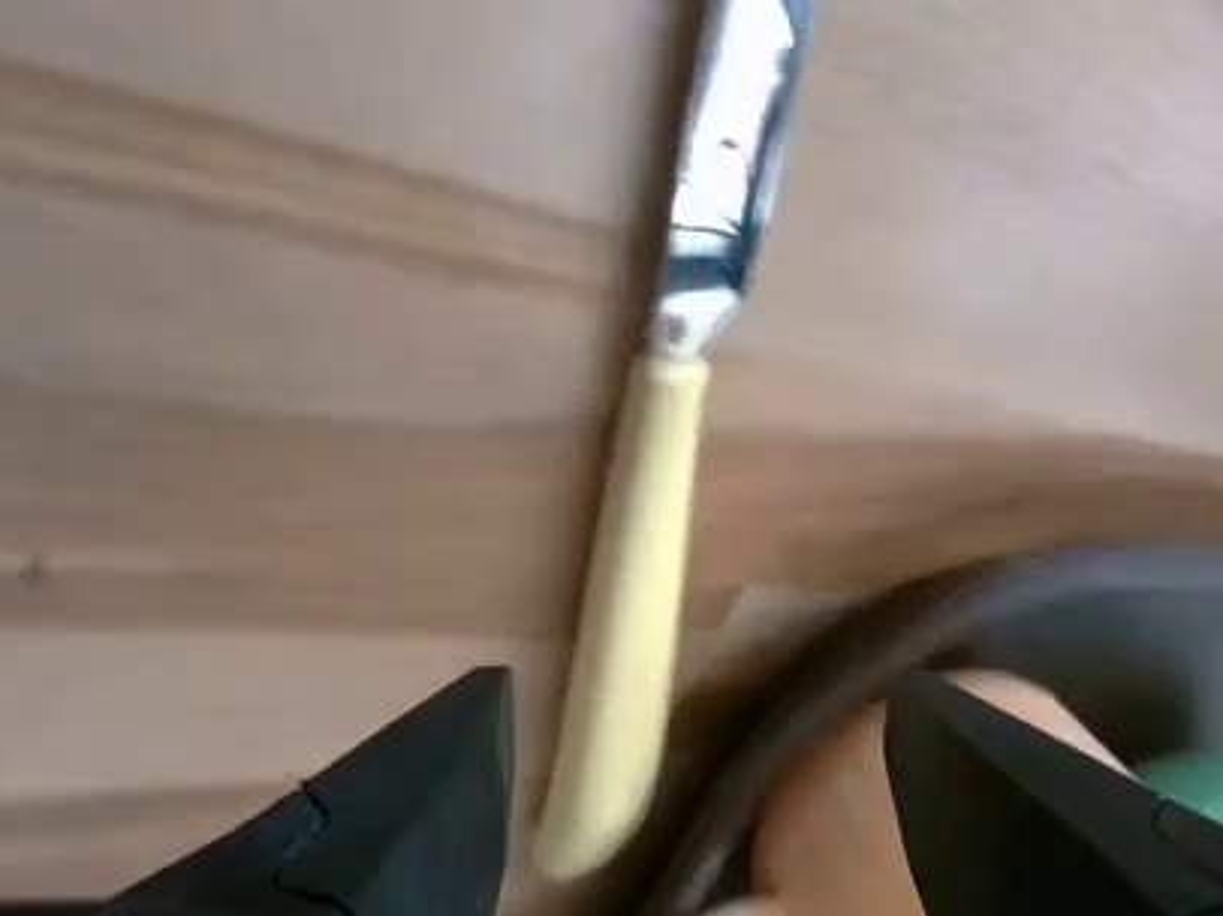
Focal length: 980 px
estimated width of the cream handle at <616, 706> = 16 mm.
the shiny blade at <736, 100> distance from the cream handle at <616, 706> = 93 mm.
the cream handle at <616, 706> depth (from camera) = 161 mm.
